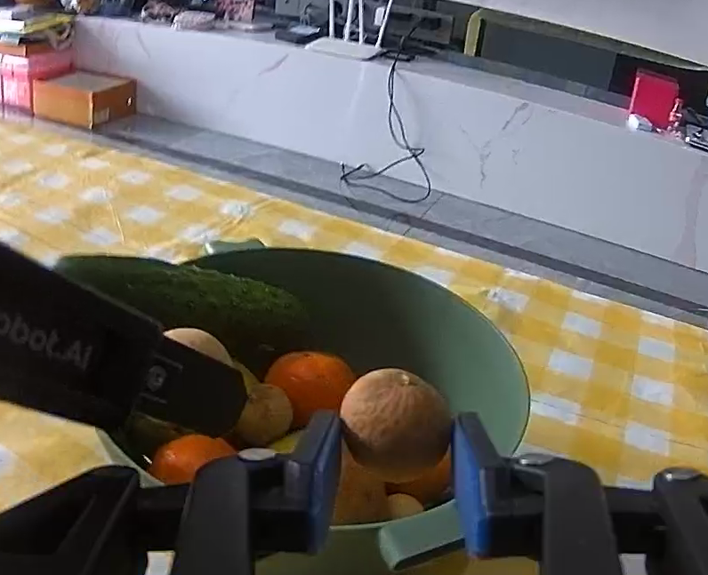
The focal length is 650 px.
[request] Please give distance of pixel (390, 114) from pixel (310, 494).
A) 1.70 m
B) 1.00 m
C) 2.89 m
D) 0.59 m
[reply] A)
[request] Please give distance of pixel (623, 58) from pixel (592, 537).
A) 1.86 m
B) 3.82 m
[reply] A)
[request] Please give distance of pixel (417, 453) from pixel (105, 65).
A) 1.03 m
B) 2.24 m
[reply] B)
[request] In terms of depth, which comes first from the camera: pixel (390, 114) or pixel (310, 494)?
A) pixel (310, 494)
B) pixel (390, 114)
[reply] A)
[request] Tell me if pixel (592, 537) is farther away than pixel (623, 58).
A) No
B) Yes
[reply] A)
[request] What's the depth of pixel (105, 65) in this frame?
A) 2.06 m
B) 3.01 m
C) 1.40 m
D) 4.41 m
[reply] A)
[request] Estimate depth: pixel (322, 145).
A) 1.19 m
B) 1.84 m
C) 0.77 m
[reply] B)
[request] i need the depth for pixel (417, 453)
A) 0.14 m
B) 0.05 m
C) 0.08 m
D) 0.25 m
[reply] A)
